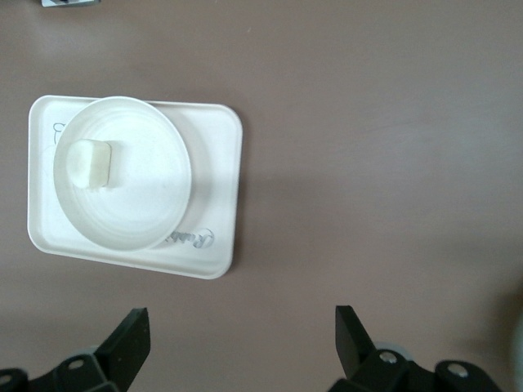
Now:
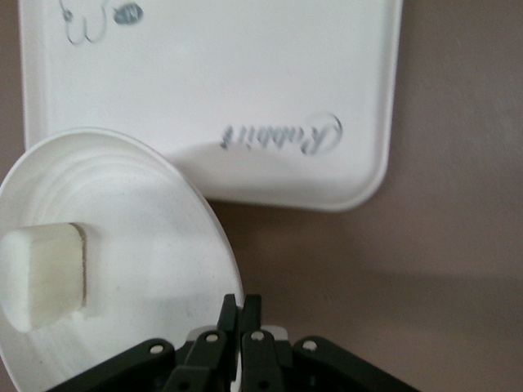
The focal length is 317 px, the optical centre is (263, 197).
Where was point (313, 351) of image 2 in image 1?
on the gripper
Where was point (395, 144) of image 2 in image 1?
[239, 245]
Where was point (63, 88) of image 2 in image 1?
[56, 193]
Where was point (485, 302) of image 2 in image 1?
[278, 323]
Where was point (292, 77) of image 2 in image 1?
[189, 208]
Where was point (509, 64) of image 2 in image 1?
[286, 214]
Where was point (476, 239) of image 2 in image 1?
[274, 293]
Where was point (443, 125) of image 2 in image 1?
[260, 238]
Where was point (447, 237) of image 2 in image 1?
[262, 291]
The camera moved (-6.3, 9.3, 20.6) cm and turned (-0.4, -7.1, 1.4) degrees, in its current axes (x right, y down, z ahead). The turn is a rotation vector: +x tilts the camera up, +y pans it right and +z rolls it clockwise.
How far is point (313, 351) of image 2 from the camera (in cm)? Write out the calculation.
Same point in image 1: it moves with the camera, so can't triangulate
Depth by eye ~ 10.5 cm
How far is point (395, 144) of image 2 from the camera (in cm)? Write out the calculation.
Same point in image 1: (239, 245)
Lens distortion: small
Corrected for the turn = (239, 245) rotated by (0.4, 7.1, -1.4) degrees = (279, 243)
Shift in x = 279 - 395 = -116 px
Pixels from centre = 279 - 263 = 16 px
Depth = (focal length * move right - pixels from centre * move ahead) / shift = (317 * (-6.3) - 16 * 20.6) / (-116) = (-1997.1 - 329.6) / (-116) = -2326.7 / (-116) = 20.1 cm
